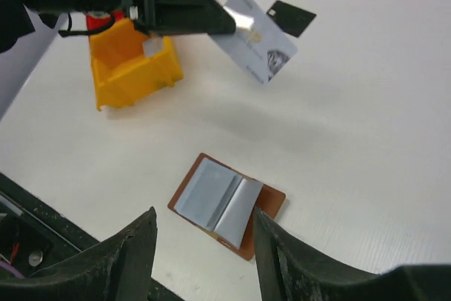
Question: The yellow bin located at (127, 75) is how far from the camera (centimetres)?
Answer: 48.3

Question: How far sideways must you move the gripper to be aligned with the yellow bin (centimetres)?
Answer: 13.9 to the left

